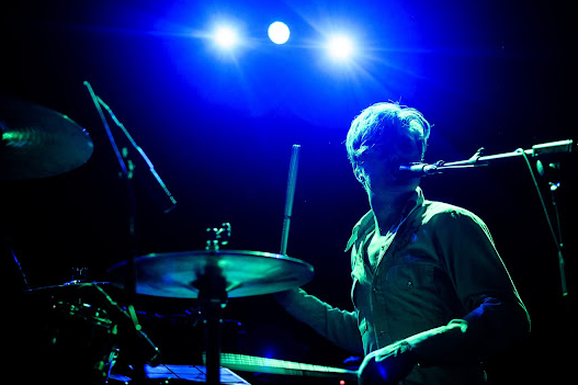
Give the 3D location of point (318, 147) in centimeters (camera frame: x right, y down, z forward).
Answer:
(32, -48, 549)

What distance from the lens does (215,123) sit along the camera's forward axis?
5.39 meters

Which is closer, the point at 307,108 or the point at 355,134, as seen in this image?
the point at 355,134

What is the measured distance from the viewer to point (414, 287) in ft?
7.45

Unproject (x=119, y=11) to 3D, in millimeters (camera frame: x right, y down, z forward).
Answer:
(-1476, -1571, 4522)

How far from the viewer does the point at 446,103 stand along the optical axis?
493 cm

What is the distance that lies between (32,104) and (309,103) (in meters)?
3.68

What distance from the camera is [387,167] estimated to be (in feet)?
8.74

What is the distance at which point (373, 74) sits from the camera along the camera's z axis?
5.14 m

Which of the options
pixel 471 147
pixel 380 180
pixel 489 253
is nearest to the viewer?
pixel 489 253

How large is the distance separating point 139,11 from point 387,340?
12.1 feet

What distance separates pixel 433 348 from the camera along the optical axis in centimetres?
183

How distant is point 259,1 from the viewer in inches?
187

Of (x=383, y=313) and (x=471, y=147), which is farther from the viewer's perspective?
(x=471, y=147)

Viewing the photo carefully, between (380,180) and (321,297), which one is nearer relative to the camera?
(380,180)

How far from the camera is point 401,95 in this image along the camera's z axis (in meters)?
5.13

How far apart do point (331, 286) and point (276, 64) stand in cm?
231

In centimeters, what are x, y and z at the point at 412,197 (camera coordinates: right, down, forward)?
(63, 3, 259)

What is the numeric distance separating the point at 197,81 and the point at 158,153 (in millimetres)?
821

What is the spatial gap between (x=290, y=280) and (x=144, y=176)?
0.67 m

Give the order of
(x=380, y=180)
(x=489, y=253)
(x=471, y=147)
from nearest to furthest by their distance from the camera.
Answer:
(x=489, y=253) < (x=380, y=180) < (x=471, y=147)

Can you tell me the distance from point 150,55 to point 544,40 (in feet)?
11.4

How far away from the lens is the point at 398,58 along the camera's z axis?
4936 mm
